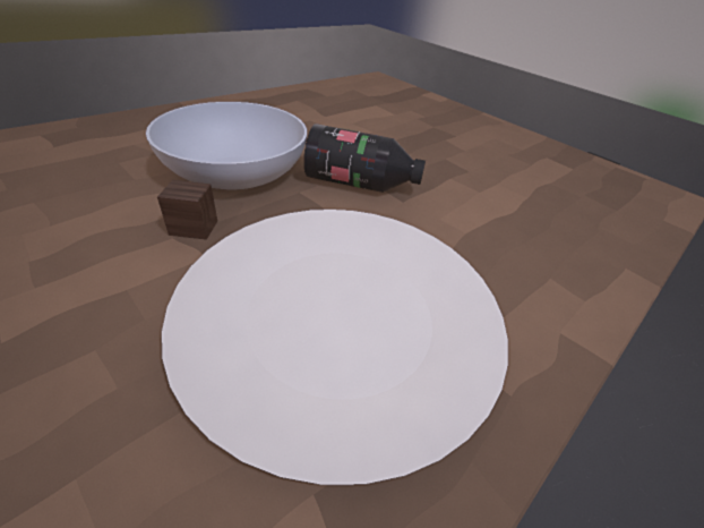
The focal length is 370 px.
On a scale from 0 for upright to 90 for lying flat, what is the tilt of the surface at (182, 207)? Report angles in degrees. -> 0 deg
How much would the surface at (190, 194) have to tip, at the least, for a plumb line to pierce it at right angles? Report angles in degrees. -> 2 deg
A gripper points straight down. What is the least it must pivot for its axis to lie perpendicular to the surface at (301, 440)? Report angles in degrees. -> 13 deg
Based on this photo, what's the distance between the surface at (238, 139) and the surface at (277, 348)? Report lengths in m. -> 0.347 meters
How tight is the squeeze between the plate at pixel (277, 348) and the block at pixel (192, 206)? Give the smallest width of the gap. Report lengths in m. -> 0.029 meters
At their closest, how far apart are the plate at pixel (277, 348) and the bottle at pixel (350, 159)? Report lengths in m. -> 0.056 meters
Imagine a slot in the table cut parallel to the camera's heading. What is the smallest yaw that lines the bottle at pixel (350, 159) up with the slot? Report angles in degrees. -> 80 deg
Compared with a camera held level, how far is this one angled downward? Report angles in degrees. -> 42 deg
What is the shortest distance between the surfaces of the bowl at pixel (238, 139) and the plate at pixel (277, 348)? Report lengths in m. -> 0.055 meters
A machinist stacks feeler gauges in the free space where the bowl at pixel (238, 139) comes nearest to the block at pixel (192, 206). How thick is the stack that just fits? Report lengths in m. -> 0.020 meters
